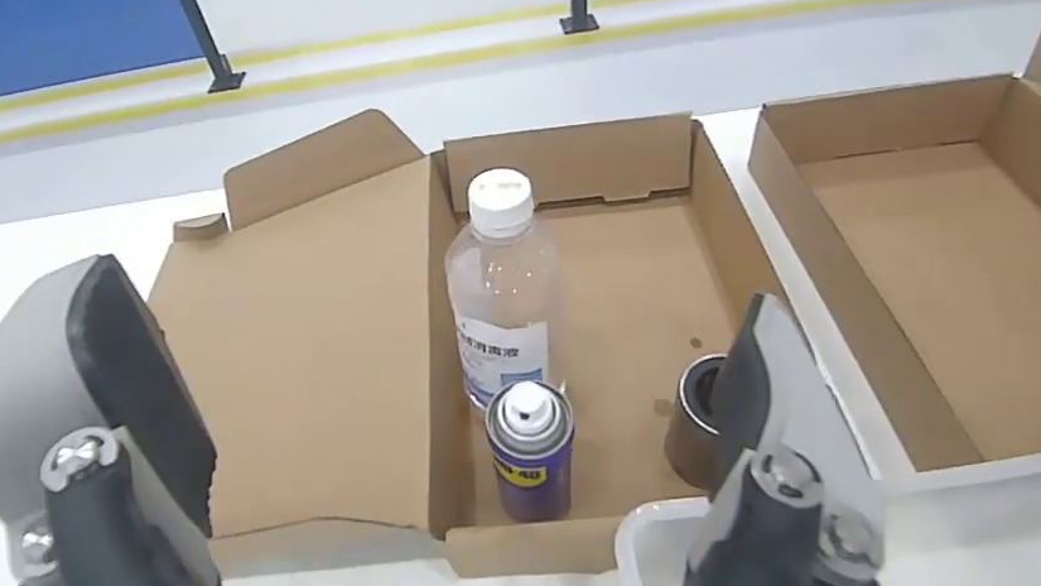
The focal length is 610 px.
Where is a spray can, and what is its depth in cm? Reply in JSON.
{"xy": [528, 419], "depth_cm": 28.3}
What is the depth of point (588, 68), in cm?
213.2
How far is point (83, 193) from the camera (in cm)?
209.0
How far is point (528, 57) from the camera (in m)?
2.248
